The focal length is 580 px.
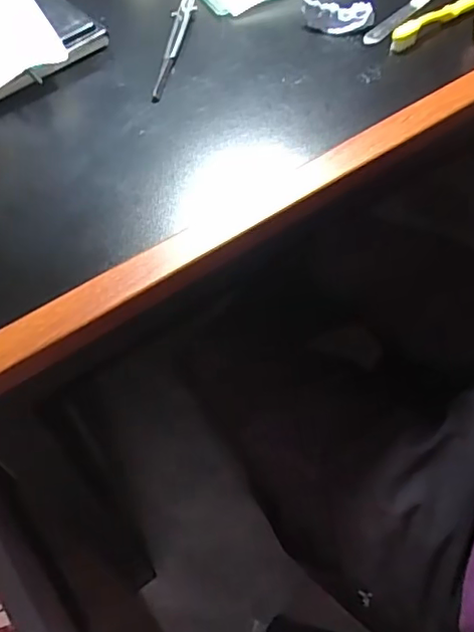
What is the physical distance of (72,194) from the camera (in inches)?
14.78

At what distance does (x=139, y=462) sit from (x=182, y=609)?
25.0 centimetres

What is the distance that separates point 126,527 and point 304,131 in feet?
2.703

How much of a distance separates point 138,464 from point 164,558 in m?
0.163

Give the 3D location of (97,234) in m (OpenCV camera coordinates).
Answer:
(-0.085, -0.050, 0.356)

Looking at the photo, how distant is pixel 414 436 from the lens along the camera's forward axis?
0.533 metres

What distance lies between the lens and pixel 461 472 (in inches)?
20.23

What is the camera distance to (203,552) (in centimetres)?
103.5

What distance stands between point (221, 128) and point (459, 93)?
0.177 m

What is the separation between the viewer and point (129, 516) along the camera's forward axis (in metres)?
1.027

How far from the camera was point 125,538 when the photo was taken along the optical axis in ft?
3.327

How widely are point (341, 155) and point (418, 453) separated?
0.280 metres

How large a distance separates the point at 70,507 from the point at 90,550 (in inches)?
3.02

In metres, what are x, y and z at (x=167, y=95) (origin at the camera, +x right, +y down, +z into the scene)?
(-0.051, -0.159, 0.417)

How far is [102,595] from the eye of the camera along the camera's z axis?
0.967 m

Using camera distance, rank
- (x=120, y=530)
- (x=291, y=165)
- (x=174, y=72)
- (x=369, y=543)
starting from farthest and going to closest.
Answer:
1. (x=120, y=530)
2. (x=369, y=543)
3. (x=174, y=72)
4. (x=291, y=165)

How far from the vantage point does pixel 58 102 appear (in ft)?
1.375

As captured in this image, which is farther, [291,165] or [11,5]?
[11,5]

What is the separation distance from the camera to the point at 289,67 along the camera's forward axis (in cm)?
43.9

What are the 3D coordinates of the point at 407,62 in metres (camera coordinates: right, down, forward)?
(0.131, -0.195, 0.443)

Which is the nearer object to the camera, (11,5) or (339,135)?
(339,135)

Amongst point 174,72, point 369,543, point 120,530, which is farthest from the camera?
point 120,530

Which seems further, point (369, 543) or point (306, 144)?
point (369, 543)
